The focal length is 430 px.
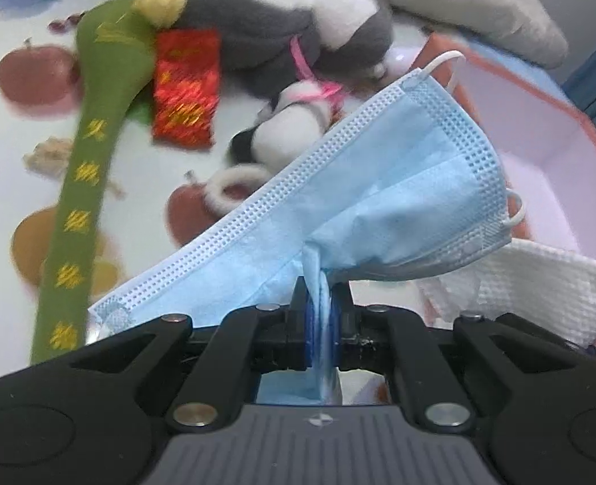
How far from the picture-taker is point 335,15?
1.312ft

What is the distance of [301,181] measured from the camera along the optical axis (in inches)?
5.76

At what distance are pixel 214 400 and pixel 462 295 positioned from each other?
17.4 cm

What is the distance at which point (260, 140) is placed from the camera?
327mm

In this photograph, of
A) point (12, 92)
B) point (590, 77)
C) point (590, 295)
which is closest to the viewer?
point (590, 295)

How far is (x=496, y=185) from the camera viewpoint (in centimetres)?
13.1

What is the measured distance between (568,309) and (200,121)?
0.984 feet

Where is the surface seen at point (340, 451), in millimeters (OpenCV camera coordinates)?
(6, 30, 55)

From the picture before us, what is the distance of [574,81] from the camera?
78.77 inches

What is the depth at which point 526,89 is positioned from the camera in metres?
0.47

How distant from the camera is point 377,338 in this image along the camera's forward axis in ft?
0.33

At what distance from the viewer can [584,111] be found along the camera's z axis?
1973 mm

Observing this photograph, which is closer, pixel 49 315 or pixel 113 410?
pixel 113 410

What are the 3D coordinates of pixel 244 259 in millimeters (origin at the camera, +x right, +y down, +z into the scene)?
(-18, 6, 145)

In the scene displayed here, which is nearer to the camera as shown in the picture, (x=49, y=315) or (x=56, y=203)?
(x=49, y=315)

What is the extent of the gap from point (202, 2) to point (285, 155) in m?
0.15

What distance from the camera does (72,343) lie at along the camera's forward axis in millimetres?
204

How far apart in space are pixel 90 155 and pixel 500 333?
0.872 feet

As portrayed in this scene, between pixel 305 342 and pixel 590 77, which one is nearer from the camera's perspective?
pixel 305 342

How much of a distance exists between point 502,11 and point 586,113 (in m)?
1.74

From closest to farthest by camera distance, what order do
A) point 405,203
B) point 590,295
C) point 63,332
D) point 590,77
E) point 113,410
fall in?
point 113,410, point 405,203, point 590,295, point 63,332, point 590,77

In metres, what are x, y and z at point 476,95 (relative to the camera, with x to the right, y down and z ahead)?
(0.224, -0.180, 0.479)

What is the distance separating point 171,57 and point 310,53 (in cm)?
15.4
